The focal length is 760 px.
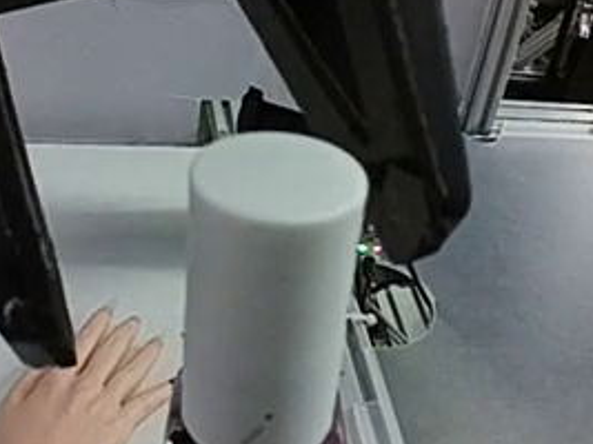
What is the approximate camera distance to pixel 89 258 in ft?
2.00

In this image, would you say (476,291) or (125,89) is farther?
(125,89)

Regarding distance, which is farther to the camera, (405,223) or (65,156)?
(65,156)

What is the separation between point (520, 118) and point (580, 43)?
86.1cm

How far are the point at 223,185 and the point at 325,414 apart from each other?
27 mm

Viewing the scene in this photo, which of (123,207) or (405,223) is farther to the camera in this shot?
(123,207)

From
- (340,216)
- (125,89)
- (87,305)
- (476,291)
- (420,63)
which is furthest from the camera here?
(125,89)

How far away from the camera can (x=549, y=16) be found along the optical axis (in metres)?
1.82

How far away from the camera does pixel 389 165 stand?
0.309 ft

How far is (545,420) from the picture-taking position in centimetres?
53.1

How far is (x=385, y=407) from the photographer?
52.4 cm

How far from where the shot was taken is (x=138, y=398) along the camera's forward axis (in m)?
0.49

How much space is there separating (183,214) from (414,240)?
0.59 m

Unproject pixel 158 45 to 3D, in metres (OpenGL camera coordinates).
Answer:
(-0.136, 0.174, -0.726)

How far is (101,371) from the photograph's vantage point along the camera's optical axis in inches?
18.95

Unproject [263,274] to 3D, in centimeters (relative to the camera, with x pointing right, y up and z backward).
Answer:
(-0.3, -0.4, -6.2)

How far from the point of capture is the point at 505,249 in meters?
0.69

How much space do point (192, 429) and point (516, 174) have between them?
76.1cm

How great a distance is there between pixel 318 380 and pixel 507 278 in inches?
24.23

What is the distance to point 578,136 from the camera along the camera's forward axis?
2.899ft

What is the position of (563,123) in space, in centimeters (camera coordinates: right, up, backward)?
(33.4, 11.9, -90.2)

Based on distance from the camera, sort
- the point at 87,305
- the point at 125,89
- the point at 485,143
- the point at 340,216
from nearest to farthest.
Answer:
the point at 340,216
the point at 87,305
the point at 125,89
the point at 485,143

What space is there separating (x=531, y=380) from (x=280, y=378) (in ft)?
1.77
